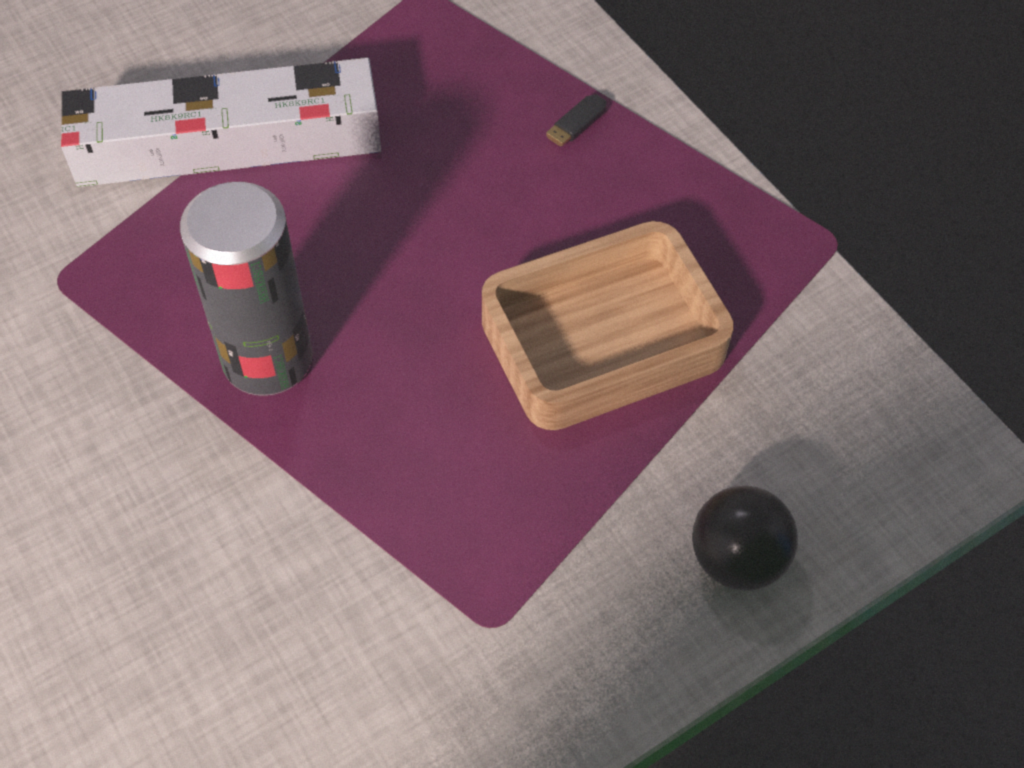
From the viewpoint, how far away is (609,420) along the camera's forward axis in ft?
2.553

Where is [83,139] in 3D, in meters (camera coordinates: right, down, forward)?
(-0.264, -0.151, 0.832)

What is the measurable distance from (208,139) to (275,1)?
6.46 inches

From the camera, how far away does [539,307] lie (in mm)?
815

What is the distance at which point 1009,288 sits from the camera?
162.4 cm

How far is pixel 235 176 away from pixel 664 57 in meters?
1.068

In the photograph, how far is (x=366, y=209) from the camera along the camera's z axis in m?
0.857

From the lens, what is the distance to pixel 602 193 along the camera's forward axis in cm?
86.7

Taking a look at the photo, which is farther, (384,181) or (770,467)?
(384,181)

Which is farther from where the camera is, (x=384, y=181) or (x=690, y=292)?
(x=384, y=181)

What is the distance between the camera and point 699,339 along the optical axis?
805 mm

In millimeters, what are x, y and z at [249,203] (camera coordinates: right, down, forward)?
(-134, -92, 687)

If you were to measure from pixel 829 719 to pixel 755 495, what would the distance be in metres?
0.725

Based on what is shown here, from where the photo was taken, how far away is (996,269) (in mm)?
1639

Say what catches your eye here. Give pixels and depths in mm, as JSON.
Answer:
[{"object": "tray", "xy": [604, 324], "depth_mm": 810}, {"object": "box", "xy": [219, 122], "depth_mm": 841}]

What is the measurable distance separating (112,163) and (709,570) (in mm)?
450

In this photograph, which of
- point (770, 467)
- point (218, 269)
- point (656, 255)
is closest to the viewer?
point (218, 269)

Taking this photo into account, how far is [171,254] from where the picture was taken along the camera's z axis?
0.836 meters
